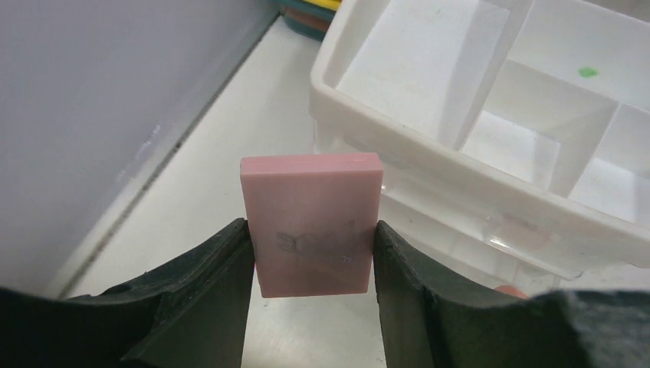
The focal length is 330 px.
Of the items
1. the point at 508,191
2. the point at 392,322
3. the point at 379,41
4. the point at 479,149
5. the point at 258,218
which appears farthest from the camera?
the point at 379,41

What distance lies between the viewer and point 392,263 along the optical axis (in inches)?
3.95

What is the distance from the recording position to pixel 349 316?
37.4 cm

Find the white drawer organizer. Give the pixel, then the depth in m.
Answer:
[474,115], 0.209 m

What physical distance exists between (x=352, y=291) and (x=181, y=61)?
402 mm

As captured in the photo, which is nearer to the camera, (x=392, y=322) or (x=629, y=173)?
(x=392, y=322)

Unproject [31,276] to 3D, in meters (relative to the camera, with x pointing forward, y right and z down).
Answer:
(0.368, -0.329, 0.099)

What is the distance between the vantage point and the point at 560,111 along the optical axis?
0.683ft

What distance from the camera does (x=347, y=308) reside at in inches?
14.83

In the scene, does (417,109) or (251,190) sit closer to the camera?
(251,190)

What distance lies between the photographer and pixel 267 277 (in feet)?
0.47

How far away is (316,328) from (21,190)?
1.082 ft

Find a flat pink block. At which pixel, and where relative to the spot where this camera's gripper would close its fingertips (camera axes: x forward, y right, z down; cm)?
[310,184], offset (-3.3, 0.1, -1.8)

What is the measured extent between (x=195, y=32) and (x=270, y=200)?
0.40 m

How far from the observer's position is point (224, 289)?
100 mm

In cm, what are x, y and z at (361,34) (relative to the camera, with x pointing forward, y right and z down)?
(22.6, 2.6, -10.5)

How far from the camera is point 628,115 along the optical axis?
19.2 centimetres

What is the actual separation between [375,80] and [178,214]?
1.002ft

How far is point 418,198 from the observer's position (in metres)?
0.26
